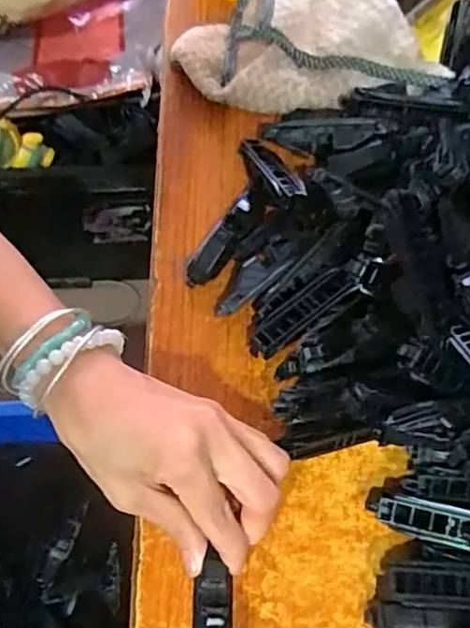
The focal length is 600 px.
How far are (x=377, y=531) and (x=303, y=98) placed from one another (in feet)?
0.919

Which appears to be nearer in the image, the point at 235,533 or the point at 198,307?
the point at 235,533

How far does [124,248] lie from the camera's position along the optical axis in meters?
0.927

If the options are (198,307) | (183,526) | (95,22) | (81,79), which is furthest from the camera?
(95,22)

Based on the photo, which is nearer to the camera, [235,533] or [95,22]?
[235,533]

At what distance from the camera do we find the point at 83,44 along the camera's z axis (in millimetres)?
887

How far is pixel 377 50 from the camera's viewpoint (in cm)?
40.9

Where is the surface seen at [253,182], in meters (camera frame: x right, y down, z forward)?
(0.011, -0.087, 0.406)

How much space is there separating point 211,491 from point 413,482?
4.18 inches

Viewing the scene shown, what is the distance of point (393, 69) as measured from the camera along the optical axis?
1.362ft

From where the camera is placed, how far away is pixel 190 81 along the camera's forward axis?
43.9 centimetres

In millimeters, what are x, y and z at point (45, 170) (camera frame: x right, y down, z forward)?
(-247, -185, 758)

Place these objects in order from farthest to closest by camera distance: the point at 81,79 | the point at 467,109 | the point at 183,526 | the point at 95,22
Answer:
1. the point at 95,22
2. the point at 81,79
3. the point at 467,109
4. the point at 183,526

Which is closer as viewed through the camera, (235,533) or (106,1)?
(235,533)

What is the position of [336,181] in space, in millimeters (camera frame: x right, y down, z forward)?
(59, -79, 370)

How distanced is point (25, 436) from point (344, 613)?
18.30 inches

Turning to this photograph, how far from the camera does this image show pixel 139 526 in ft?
0.994

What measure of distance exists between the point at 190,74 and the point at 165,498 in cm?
29.6

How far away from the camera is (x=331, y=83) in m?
0.417

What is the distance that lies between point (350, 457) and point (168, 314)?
13.2 cm

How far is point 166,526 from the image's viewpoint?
284mm

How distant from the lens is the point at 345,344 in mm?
317

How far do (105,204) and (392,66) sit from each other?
0.492 meters
